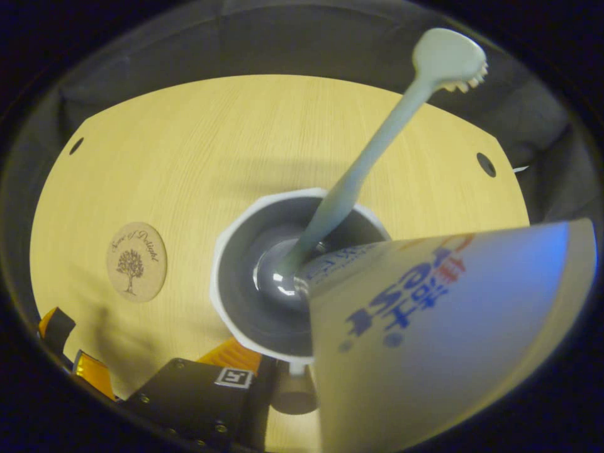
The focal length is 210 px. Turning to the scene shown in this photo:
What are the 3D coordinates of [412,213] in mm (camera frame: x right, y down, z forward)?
(114, -16, 187)

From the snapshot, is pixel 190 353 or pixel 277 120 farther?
pixel 277 120

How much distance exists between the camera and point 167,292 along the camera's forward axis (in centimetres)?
14.9

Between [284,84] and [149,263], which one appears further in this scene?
[284,84]

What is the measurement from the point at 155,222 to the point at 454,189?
35.0 cm

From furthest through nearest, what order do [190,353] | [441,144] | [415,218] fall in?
[441,144] → [415,218] → [190,353]

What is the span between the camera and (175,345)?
0.439ft

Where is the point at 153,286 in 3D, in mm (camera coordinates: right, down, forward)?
(-142, 64, 146)

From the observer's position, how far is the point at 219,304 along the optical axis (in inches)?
2.62

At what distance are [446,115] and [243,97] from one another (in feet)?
1.232

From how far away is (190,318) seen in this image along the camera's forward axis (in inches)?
5.69

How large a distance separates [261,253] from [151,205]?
136 mm

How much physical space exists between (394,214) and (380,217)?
0.017 meters

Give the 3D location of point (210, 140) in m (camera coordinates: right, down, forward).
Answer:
(-0.106, -0.115, 0.199)

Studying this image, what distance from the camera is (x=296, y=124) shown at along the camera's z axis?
0.699 ft

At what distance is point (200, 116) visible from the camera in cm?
21.2

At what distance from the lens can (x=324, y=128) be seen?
0.703 ft

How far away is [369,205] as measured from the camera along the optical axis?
18.6 cm

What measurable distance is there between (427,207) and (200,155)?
25.9 centimetres

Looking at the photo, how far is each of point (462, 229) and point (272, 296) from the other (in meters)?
0.226

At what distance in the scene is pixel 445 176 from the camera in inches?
8.14

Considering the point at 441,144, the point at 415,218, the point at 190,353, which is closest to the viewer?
the point at 190,353

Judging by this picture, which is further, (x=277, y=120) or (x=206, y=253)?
(x=277, y=120)
